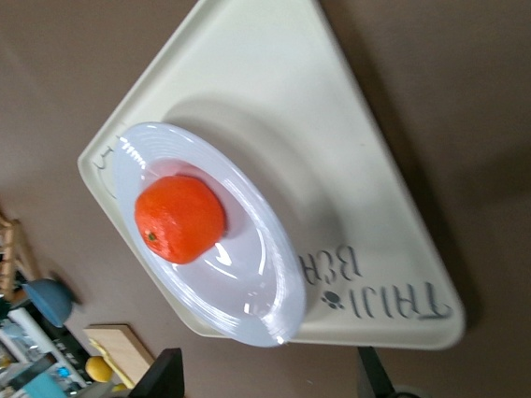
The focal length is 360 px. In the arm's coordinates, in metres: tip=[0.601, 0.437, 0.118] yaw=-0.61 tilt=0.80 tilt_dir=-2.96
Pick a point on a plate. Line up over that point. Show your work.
Plate: pixel (267, 280)
Where the gripper would land: (375, 231)
Gap right in the image: about -0.089 m
Gap up in the image: about -0.090 m
Image right, in the arm's axes = (cos(yaw), sin(yaw)) = (cos(-0.61), sin(-0.61)) = (0.820, -0.573)
Image up, in the arm's axes = (-sin(yaw), cos(yaw)) = (0.573, 0.820)
Move = gap right * image right + gap up * image up = -0.089 * (0.820, -0.573) + (-0.090) * (0.573, 0.820) = (-0.125, -0.023) m
Goal = tip + move = (0.601, 0.437) + (-0.125, -0.023) = (0.476, 0.414) m
Length of the move = sqrt((-0.125)^2 + (-0.023)^2) = 0.127 m
Already lined up (within 0.02 m)? 0.127 >= 0.02, so no
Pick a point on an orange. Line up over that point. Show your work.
Orange: pixel (178, 219)
Where the gripper would land: (375, 231)
Gap right in the image: about -0.139 m
Gap up in the image: about -0.016 m (measured in the arm's xy plane; from this camera angle, the point appears above the landing spot)
Image right, in the arm's axes = (cos(yaw), sin(yaw)) = (cos(-0.61), sin(-0.61)) = (0.820, -0.573)
Image up, in the arm's axes = (-sin(yaw), cos(yaw)) = (0.573, 0.820)
Move = gap right * image right + gap up * image up = -0.139 * (0.820, -0.573) + (-0.016) * (0.573, 0.820) = (-0.123, 0.067) m
Goal = tip + move = (0.601, 0.437) + (-0.123, 0.067) = (0.478, 0.504) m
Length of the move = sqrt((-0.123)^2 + 0.067^2) = 0.140 m
Already lined up (within 0.02 m)? 0.140 >= 0.02, so no
